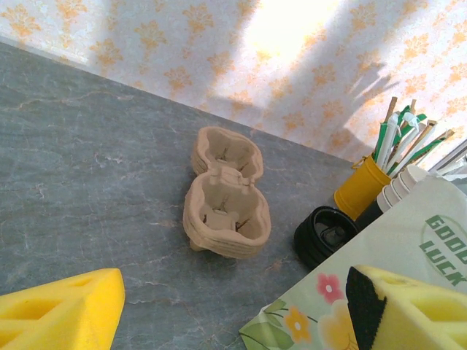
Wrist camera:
brown pulp cup carrier pixel: (222, 197)
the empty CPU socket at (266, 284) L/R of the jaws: not in this picture
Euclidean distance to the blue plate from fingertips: not visible
